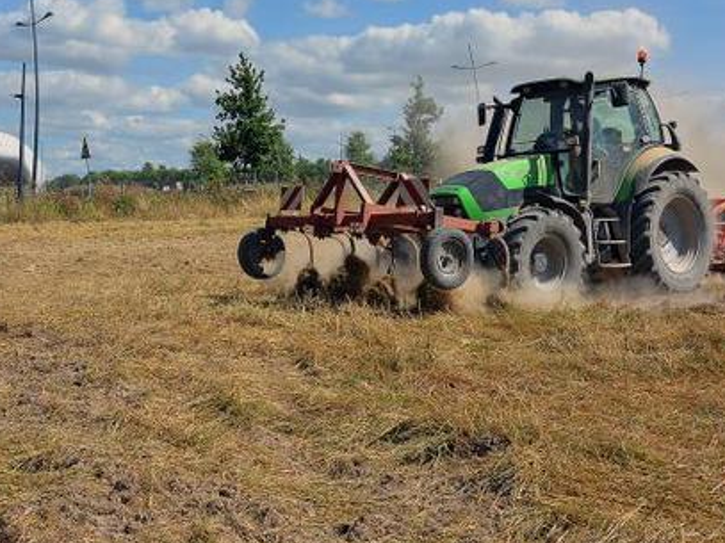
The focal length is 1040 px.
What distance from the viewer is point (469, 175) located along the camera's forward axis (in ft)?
32.5

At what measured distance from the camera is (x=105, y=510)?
3906mm

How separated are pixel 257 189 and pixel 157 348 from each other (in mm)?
27059

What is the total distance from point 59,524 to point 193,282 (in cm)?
802

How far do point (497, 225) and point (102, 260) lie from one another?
7653 millimetres

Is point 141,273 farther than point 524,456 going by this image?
Yes

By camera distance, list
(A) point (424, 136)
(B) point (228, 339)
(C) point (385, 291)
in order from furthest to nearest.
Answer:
(A) point (424, 136)
(C) point (385, 291)
(B) point (228, 339)

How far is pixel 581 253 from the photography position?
31.6ft

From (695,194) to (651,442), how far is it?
636 centimetres

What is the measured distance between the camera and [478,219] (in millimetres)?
9595

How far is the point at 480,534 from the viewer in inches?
151

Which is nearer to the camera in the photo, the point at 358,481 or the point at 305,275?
the point at 358,481

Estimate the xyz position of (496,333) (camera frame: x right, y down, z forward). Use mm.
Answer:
(1013, 469, 7963)

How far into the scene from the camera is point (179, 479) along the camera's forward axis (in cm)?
423

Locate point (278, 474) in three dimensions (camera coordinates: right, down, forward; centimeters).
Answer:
(-36, 86, 448)

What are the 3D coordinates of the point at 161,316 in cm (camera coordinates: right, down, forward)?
(-172, 38, 888)

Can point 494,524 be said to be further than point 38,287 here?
No

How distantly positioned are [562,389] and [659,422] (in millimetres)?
867

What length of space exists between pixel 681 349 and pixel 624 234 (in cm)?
334

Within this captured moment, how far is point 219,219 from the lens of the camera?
94.5 feet

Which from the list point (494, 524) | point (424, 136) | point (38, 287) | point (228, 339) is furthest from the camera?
point (424, 136)

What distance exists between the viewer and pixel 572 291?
31.1 ft

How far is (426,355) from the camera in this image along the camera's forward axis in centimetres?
692
